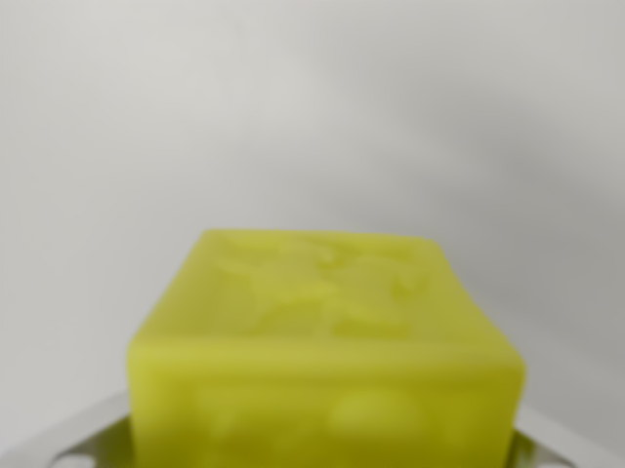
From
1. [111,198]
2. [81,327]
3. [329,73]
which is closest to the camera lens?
[329,73]

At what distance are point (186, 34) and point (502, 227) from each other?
0.26 m

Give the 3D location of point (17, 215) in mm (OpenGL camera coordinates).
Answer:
(-222, 14, -365)

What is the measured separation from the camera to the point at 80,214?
0.37m

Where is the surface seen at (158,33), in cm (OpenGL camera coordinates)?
(-10.8, 13.5, -33.2)

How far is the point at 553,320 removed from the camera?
1.287 feet

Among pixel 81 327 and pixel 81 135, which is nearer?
pixel 81 135

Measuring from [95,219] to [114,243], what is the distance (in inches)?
0.86

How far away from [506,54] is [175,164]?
24.2 cm

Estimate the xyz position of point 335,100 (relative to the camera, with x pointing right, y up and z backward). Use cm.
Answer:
(1.1, 9.4, -34.5)

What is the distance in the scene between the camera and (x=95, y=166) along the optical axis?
1.169 feet

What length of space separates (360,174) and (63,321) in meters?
0.26

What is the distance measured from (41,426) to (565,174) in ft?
1.52

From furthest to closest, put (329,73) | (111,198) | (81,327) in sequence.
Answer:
(81,327) > (111,198) > (329,73)

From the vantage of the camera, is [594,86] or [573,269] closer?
[594,86]

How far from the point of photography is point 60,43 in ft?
1.09

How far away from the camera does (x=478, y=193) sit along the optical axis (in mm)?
364

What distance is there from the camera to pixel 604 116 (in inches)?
13.73

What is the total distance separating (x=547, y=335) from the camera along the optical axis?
39.6cm

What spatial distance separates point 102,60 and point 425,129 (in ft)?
0.74

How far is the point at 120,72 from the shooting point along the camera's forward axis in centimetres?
33.9

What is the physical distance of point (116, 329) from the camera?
1.288 ft

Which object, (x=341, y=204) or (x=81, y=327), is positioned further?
(x=81, y=327)
